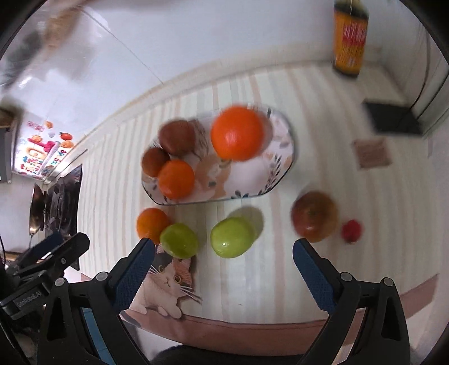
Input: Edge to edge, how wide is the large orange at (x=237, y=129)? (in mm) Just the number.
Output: 71
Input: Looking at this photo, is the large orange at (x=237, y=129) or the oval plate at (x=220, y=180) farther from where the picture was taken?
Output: oval plate
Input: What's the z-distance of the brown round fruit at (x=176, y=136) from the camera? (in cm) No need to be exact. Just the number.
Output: 27
